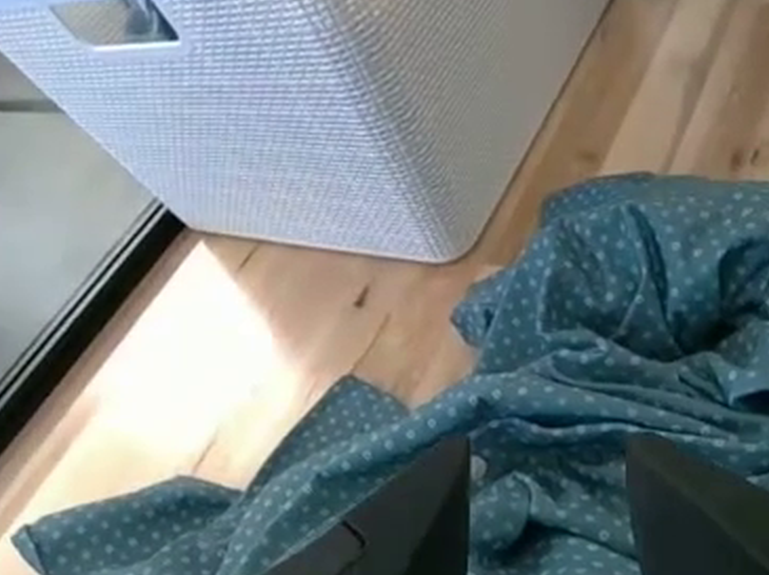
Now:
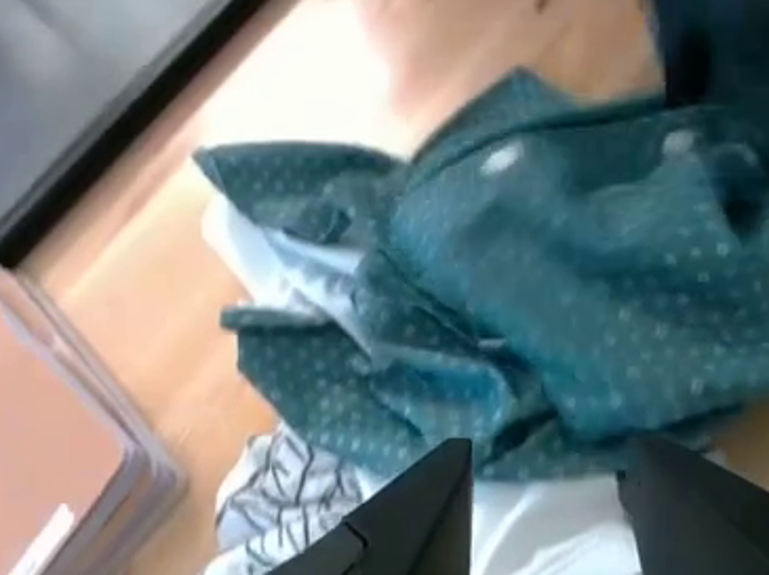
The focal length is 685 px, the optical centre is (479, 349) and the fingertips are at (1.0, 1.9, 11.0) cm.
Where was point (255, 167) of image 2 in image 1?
[82, 536]
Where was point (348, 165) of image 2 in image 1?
[183, 509]
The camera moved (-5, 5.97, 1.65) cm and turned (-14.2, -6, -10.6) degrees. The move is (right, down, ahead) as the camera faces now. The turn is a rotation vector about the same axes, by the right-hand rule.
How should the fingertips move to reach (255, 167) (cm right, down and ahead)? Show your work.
In image 1: (82, 536)
Lens distortion: small
Without the rotation = (82, 536) rotated by (14.2, 6, 10.6) degrees = (170, 294)
Parallax in y = 294 - 167 = 127 px
Pixels from centre = 294 - 349 = -55 px
Depth = (focal length * move down - pixels from centre * move ahead) / parallax = (685 * 5.97 - (-55) * 1.65) / 127 = (4089.45 - (-90.75)) / 127 = 4180.2 / 127 = 32.9 cm
Right of the camera = (x - centre x) * depth / focal length = (255 - 479) * 32.9 / 685 = -10.8 cm
Down from the camera = (y - centre y) * depth / focal length = (167 - 349) * 32.9 / 685 = -8.7 cm
From the fingertips = (right, down, depth) - fingertips = (-10.8, -8.7, 32.9) - (1.0, 1.9, 11.0) = (-11.8, -10.6, 21.9) cm
Between the fingers? no
